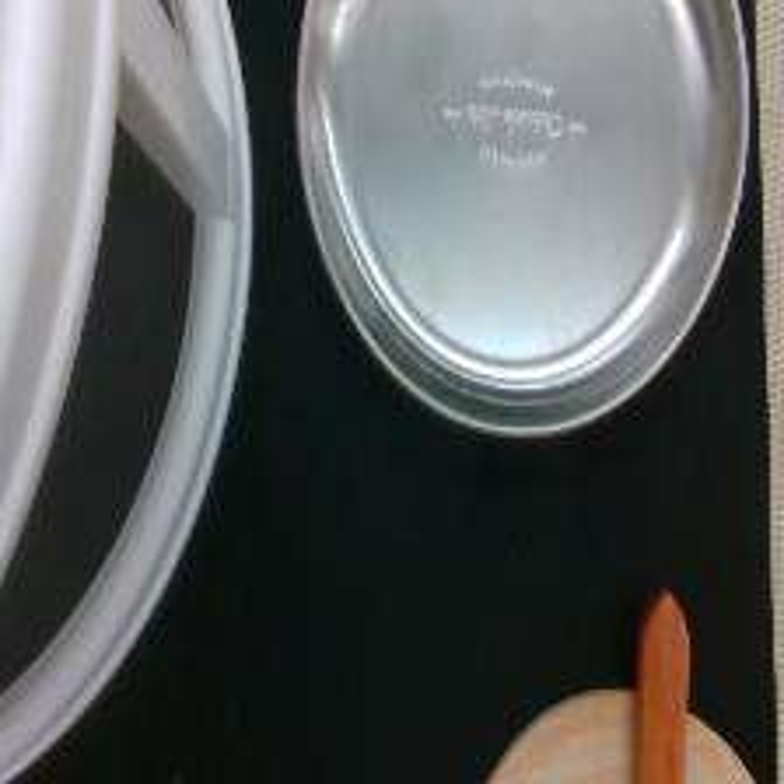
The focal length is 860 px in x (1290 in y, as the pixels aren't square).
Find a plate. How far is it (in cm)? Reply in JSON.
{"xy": [526, 194], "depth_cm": 33.3}
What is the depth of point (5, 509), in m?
0.165
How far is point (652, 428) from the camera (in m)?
0.330
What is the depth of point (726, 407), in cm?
33.0
